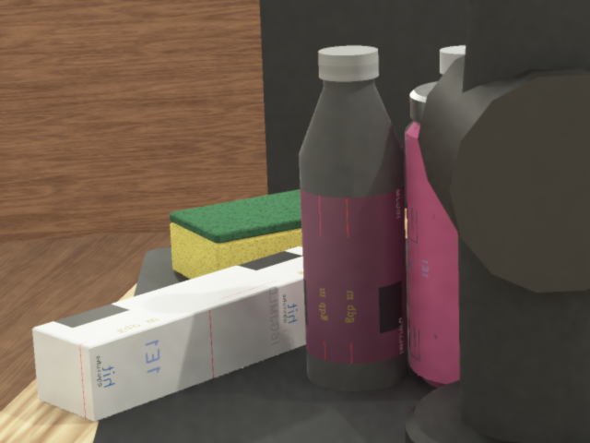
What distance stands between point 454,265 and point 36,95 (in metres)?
3.54

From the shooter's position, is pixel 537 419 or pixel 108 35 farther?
pixel 108 35

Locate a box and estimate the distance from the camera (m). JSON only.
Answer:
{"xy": [171, 337], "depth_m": 0.840}

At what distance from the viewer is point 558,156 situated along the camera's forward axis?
632mm

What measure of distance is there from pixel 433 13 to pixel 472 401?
0.70m

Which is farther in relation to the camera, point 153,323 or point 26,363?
point 26,363

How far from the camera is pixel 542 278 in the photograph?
64.4 cm

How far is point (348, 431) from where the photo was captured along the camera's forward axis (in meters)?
0.79

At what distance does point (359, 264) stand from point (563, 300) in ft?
0.59

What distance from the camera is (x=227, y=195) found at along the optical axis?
14.400 feet

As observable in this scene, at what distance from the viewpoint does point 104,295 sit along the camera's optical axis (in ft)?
12.65

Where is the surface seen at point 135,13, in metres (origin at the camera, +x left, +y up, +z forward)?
(0.412, 0.536, 4.233)

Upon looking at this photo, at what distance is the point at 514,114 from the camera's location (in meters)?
0.63

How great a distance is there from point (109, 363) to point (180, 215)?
241 millimetres

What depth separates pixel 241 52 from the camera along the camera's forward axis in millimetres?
4297

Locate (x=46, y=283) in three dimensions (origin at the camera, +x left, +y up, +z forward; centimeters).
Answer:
(60.0, -15.0, 396.6)

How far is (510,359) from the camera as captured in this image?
67.2 cm

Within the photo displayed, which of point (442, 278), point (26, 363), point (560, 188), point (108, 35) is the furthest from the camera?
point (108, 35)
